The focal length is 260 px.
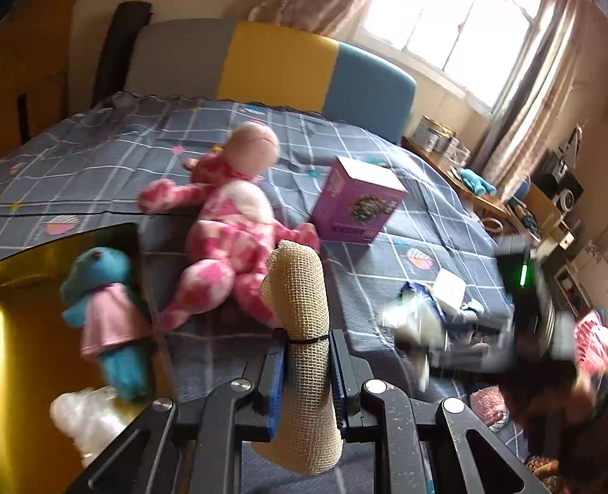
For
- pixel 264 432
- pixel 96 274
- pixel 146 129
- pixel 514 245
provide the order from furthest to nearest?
1. pixel 146 129
2. pixel 96 274
3. pixel 514 245
4. pixel 264 432

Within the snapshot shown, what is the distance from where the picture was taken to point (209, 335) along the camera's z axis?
0.23m

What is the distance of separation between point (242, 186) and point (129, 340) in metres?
0.19

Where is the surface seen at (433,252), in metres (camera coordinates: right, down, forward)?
(0.263, 0.007, 0.480)

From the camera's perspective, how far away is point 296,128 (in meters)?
0.69

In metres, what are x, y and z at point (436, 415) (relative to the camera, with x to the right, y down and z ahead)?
(0.041, 0.050, 0.059)

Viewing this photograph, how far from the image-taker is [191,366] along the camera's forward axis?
0.666 ft

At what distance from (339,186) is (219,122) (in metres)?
0.42

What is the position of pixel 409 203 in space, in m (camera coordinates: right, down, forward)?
(0.253, -0.109, 0.584)

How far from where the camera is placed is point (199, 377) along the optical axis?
0.20 meters

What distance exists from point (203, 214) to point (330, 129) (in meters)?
0.63

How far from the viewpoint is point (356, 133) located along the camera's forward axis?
0.75 m

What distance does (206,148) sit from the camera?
0.50 m

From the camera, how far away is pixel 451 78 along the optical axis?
1067 millimetres

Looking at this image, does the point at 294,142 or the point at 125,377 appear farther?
the point at 294,142

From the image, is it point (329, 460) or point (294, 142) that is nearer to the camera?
point (329, 460)

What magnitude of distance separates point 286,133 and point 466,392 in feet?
2.28

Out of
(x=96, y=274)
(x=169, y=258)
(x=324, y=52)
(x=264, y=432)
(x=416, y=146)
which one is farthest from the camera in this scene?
(x=416, y=146)

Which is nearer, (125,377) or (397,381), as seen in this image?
(125,377)

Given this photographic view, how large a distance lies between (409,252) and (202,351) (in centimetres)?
38.6

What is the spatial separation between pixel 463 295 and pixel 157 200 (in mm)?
465

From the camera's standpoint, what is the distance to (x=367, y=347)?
268mm

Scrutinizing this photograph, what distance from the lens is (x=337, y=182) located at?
342 mm
